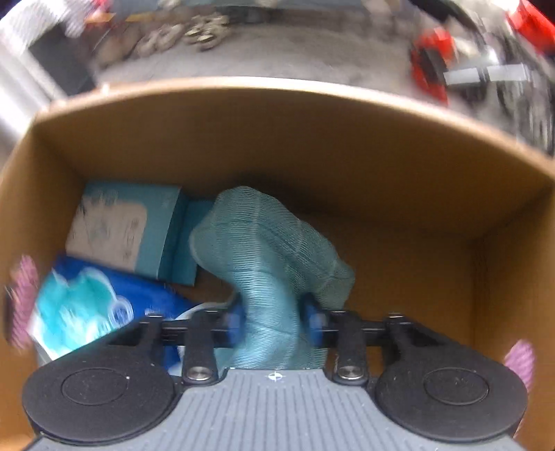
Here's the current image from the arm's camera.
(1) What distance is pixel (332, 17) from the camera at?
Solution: 98.8 centimetres
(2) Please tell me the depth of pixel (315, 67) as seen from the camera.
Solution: 93.9 centimetres
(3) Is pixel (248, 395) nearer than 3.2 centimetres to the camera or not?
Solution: Nope
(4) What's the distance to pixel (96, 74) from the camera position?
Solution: 106.0 centimetres
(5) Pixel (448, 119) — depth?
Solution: 8.1 centimetres
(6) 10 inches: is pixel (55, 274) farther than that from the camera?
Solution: Nope
